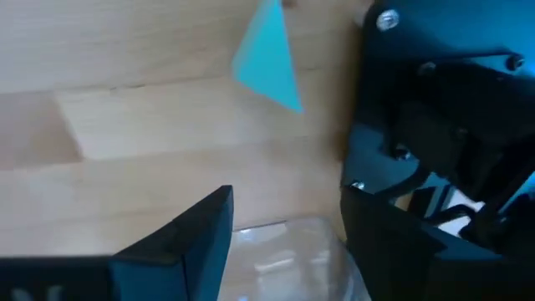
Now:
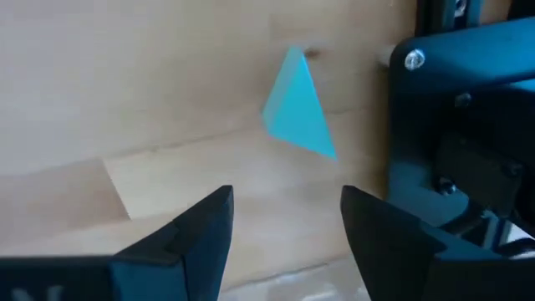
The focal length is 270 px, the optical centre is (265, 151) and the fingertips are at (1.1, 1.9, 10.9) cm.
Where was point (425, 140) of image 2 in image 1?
[387, 106]
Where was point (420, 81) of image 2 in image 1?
[390, 44]
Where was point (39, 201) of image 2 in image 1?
out of view
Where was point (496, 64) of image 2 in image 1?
[461, 36]
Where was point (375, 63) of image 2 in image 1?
[350, 21]
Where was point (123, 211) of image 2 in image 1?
[79, 151]
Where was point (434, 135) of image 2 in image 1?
[396, 102]
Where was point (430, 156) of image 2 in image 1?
[391, 122]
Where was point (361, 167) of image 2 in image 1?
[325, 128]
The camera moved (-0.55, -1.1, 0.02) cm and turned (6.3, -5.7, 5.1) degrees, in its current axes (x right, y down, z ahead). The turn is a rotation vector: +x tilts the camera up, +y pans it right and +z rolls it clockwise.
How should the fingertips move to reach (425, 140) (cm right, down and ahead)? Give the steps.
Same point in image 1: (387, 106)
Lens distortion: small
With the camera's turn undone = (387, 106) rotated by (-6.3, 5.7, -5.1) degrees = (415, 122)
Shift in y = 122 − 140 = -18 px
Pixels from centre = 122 − 151 = -29 px
Depth = (focal length × move down − pixels from centre × move ahead) / shift = (270 × (-1.1) − (-29) × 0.02) / (-18) = (-297 − (-0.58)) / (-18) = -296.42 / (-18) = 16.5 cm
Right of the camera = (x − centre x) × depth / focal length = (425 − 265) × 16.5 / 270 = 9.8 cm
Down from the camera = (y − centre y) × depth / focal length = (140 − 151) × 16.5 / 270 = -0.7 cm
Offset = (right, down, depth) − fingertips = (9.8, -0.7, 16.5) − (1.1, 1.9, 10.9) = (8.7, -2.6, 5.6) cm
Would the fingertips close on that exact spot? no
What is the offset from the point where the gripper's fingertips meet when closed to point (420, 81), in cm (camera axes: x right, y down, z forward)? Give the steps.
Same point in image 1: (390, 44)
Lens distortion: small
With the camera's turn undone = (390, 44) rotated by (-6.3, 5.7, -5.1) degrees = (409, 61)
Shift in y = 61 − 81 = -20 px
Pixels from centre = 61 − 151 = -90 px
Depth = (focal length × move down − pixels from centre × move ahead) / shift = (270 × (-1.1) − (-90) × 0.02) / (-20) = (-297 − (-1.8)) / (-20) = -295.2 / (-20) = 14.8 cm
Right of the camera = (x − centre x) × depth / focal length = (420 − 265) × 14.8 / 270 = 8.5 cm
Down from the camera = (y − centre y) × depth / focal length = (81 − 151) × 14.8 / 270 = -3.8 cm
Offset = (right, down, depth) − fingertips = (8.5, -3.8, 14.8) − (1.1, 1.9, 10.9) = (7.4, -5.7, 3.9) cm
Would the fingertips close on that exact spot? no
